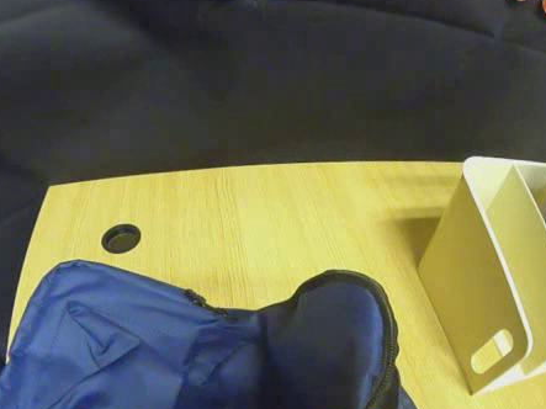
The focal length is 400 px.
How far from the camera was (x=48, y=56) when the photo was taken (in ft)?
1.312

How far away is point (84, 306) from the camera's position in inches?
12.62

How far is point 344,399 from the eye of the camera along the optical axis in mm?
131

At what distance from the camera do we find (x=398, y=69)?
19.85 inches

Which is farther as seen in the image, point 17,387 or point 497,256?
point 497,256

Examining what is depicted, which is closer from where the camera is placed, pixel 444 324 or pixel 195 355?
pixel 195 355

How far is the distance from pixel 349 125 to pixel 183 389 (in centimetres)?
47.9

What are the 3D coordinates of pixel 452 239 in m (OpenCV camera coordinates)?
(0.212, 0.043, 0.431)

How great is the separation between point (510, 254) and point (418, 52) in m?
0.331

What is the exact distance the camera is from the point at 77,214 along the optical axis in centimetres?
56.7

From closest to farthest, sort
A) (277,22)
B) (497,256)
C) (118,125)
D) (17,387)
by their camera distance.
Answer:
(17,387), (497,256), (277,22), (118,125)

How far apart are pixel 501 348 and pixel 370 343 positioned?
1.107 feet

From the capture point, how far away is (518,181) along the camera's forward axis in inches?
16.16

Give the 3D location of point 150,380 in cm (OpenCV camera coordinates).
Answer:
(-10.8, 15.8, 28.6)

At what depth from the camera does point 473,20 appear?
0.427m

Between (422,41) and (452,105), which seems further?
(452,105)

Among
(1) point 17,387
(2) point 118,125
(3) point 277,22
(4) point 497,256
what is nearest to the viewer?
(1) point 17,387

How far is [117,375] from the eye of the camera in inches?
11.11

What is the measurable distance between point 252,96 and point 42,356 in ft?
1.406

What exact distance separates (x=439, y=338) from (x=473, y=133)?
0.427 meters

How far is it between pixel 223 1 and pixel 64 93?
23.9 centimetres

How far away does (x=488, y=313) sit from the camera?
13.99 inches

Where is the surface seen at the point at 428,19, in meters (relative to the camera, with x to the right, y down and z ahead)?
(0.180, -0.279, 0.427)
